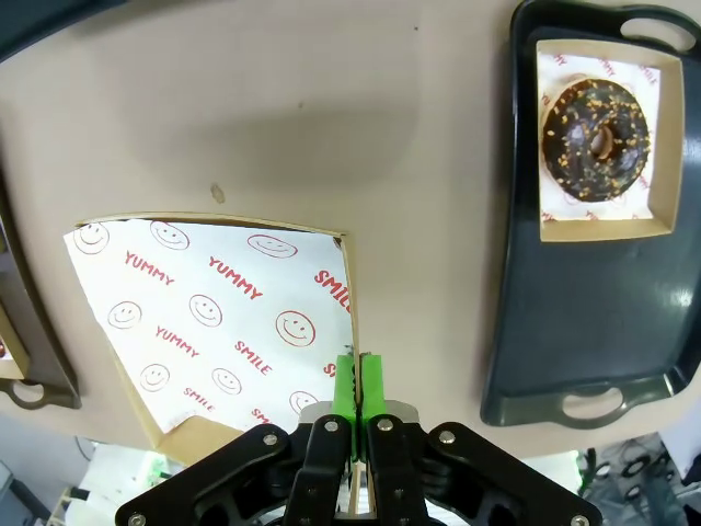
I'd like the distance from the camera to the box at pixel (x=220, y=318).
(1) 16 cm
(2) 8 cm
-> 1
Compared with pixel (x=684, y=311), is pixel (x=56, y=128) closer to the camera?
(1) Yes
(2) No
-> 1
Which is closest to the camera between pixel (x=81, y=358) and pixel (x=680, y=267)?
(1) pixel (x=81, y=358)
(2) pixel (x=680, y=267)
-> 2
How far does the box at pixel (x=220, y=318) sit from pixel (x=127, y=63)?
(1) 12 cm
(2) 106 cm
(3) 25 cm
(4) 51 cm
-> 3
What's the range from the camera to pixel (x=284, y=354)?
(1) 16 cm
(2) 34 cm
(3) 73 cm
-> 1
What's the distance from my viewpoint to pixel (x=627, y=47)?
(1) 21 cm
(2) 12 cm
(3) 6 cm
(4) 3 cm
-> 1
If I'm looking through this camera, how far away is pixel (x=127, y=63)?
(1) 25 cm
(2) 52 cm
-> 1
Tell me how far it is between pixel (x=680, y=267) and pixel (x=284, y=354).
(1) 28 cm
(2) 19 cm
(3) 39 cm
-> 3
